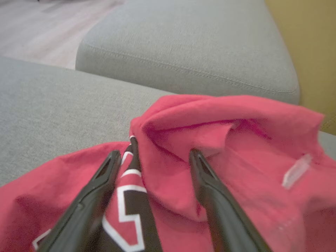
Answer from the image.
**Question:** For this image, is the camera closer to pixel (23, 21) or not, when compared with pixel (303, 64)? (yes/no)
**Answer:** no

**Question:** What is the depth value of pixel (266, 35)?
**Answer:** It's 529 millimetres away.

**Question:** How far is pixel (23, 21) to pixel (303, 64)?
**Answer:** Just about 1612 millimetres.

**Question:** How far from the camera would you say pixel (53, 111) is?
**Answer:** Roughly 197 millimetres from the viewpoint.

**Question:** how far away is pixel (21, 48) from the camera in this shot
**Answer:** That's 902 millimetres.

**Question:** Pixel (271, 21) from pixel (69, 131), distance?
**Answer:** Around 769 millimetres, point to point.

